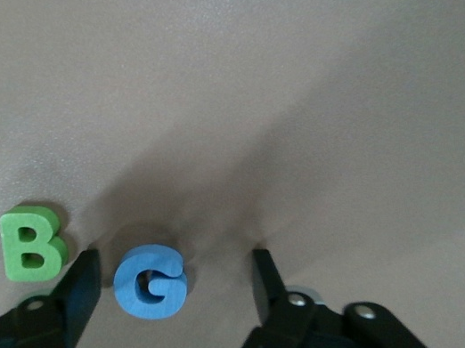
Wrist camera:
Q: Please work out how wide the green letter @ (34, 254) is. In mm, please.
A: 23 mm.
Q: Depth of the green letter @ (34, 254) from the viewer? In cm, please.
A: 15.0 cm.
